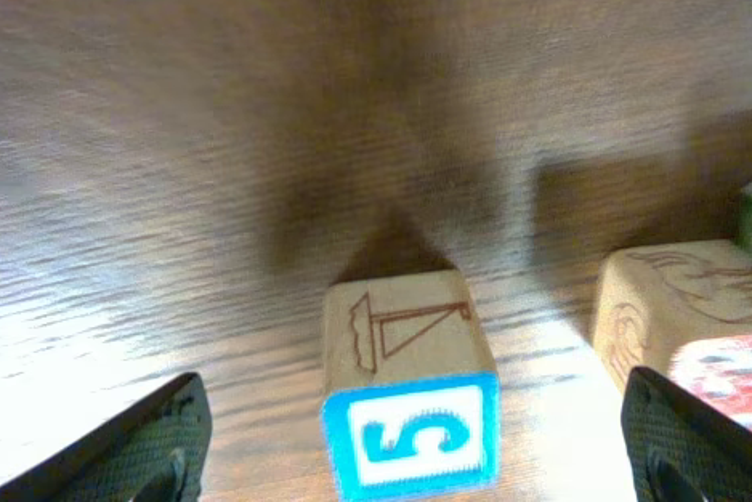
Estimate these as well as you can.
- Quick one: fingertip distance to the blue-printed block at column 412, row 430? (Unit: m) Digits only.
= 0.008
